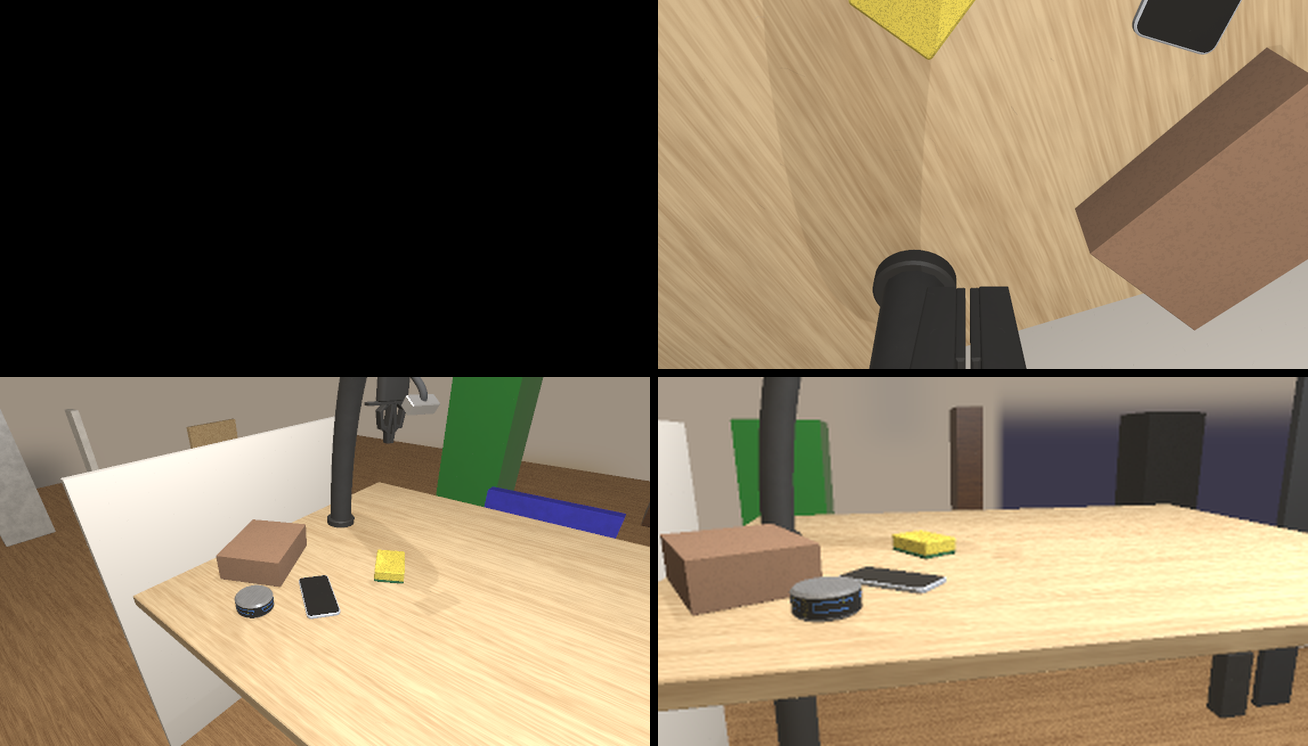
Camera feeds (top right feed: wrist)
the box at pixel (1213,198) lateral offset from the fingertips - 0.204 m right
